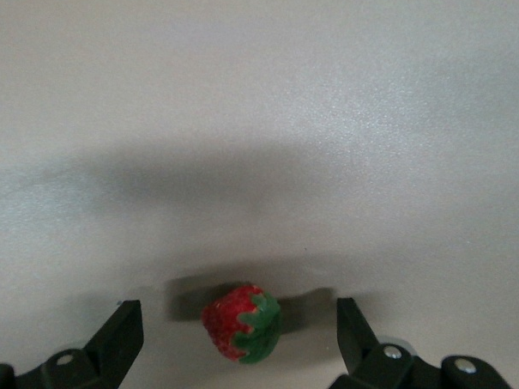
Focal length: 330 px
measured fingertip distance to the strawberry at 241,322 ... 2.6cm
